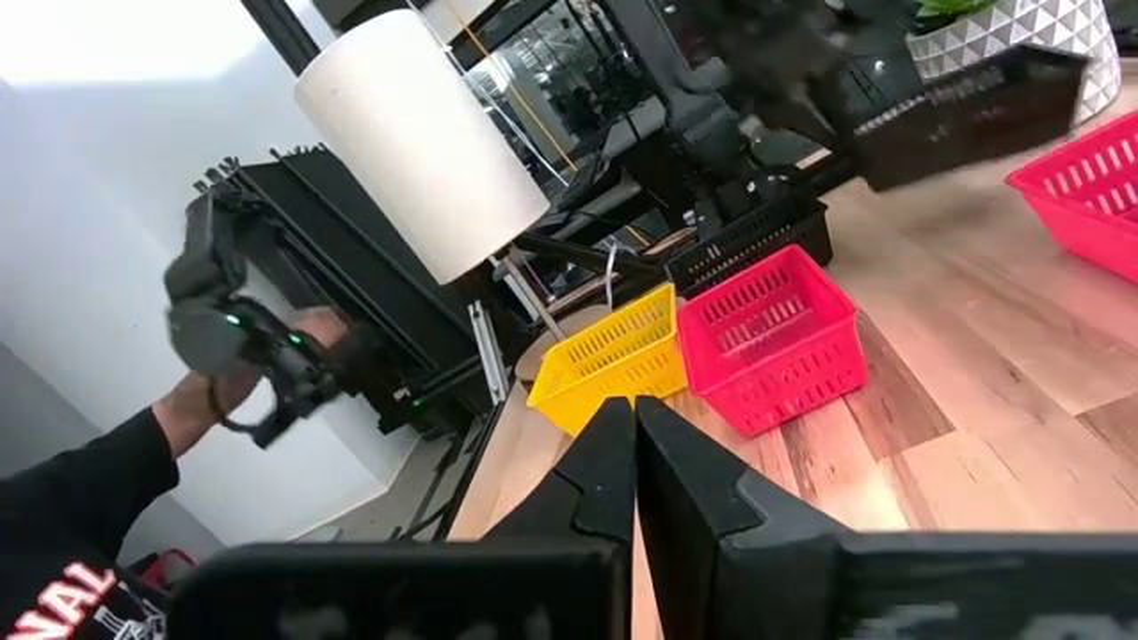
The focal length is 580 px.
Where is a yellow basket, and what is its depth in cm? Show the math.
Location: (617, 365)
Opposite edges: (537, 409), (677, 334)
Size in the image = sqrt((677 - 537)^2 + (409 - 334)^2) = 159 px
Physical size ≈ 14.0 cm
Depth = focal length * physical size / size in the image = 580 * 14.0 / 159 = 51.1 cm
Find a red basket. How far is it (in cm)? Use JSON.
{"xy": [769, 329], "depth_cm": 49.3}
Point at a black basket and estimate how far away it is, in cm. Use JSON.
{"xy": [785, 223], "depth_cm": 57.4}
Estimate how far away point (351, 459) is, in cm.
321.1
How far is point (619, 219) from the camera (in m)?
1.153
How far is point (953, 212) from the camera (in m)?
0.484
